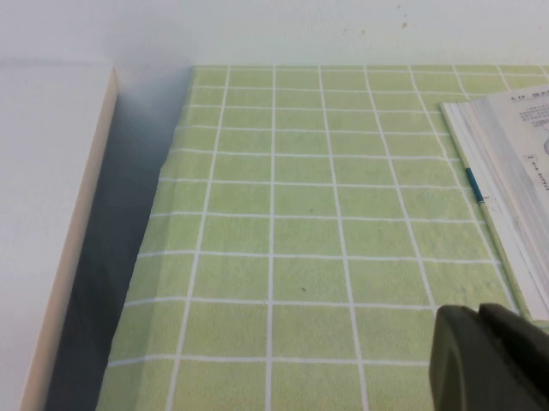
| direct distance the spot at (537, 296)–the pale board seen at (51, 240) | 31.5cm |
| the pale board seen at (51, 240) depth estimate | 35.8cm |
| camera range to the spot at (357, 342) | 29.0cm |
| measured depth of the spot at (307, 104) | 51.0cm |
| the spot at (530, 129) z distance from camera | 44.2cm |
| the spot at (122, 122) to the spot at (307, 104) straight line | 24.0cm |
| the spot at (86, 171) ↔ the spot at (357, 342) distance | 26.6cm |
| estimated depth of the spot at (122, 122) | 62.1cm |
